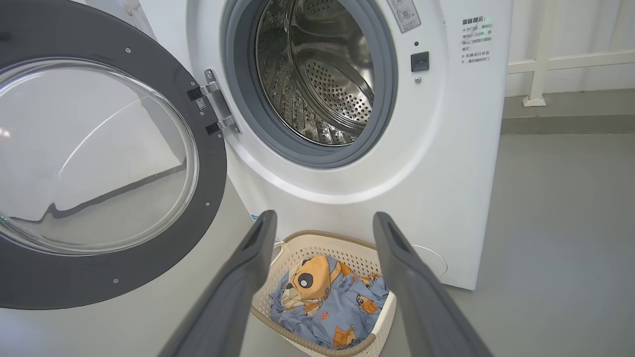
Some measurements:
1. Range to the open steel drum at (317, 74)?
around 714 mm
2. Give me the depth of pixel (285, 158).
around 536 mm
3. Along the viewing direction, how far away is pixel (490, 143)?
around 306 mm
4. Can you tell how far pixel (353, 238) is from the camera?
around 533 mm
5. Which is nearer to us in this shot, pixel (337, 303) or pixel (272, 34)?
pixel (337, 303)
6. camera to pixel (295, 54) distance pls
around 688 mm
